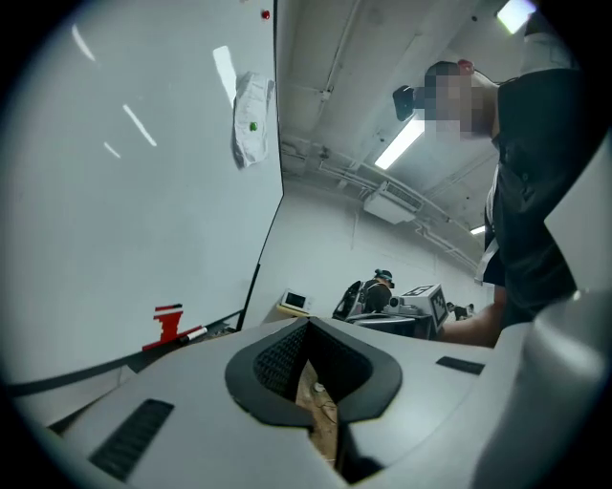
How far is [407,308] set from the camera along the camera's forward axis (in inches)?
8.03

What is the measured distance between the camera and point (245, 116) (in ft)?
1.050

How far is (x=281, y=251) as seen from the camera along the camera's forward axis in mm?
2425

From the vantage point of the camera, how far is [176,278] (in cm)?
27.9

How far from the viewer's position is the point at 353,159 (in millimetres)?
1928

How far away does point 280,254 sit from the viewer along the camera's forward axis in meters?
2.412

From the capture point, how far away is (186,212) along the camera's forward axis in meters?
0.271

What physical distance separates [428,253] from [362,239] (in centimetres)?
209.4

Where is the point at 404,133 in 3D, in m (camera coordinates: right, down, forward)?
(1.077, -1.223, 1.143)

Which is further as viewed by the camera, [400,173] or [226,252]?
[400,173]

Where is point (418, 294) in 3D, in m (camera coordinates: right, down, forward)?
(0.200, 0.087, 0.211)

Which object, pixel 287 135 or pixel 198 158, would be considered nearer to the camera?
pixel 198 158

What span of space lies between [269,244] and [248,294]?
1551 millimetres

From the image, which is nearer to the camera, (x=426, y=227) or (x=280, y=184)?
(x=280, y=184)

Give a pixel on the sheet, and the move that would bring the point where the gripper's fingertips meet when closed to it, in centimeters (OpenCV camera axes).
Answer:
(251, 118), offset (-17.7, -45.6, 24.5)

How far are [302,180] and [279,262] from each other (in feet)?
5.494

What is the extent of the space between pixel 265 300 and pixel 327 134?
9.048 feet

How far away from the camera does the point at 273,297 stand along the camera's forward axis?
88.10 inches
